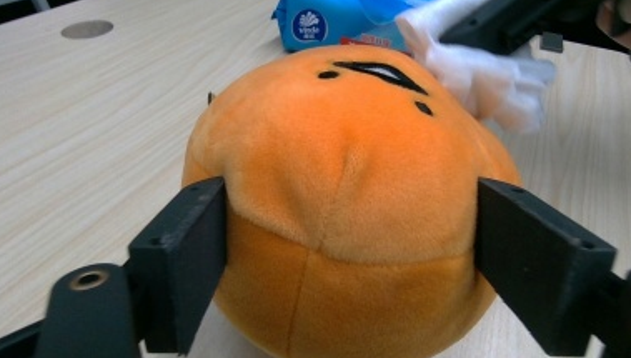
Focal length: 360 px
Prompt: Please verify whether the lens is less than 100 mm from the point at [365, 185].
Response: yes

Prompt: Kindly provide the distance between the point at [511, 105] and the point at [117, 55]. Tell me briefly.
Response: I'd say 332 mm.

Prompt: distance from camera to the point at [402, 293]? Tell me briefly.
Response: About 80 mm from the camera.

